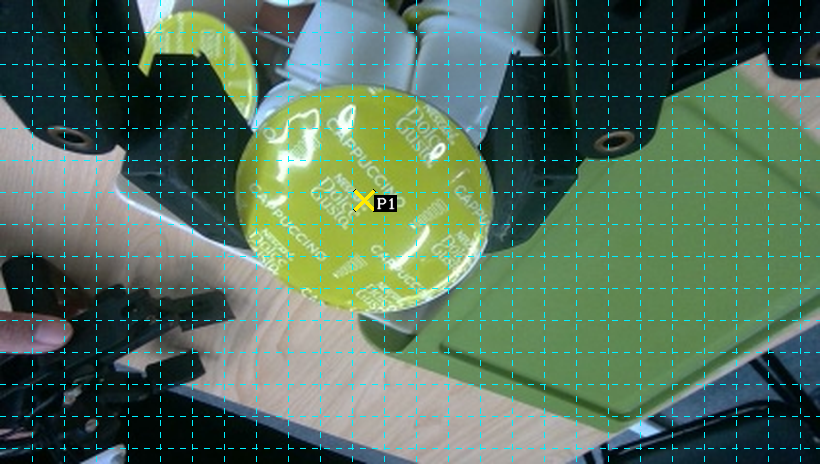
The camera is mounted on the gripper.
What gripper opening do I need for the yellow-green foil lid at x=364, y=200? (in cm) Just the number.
5.1

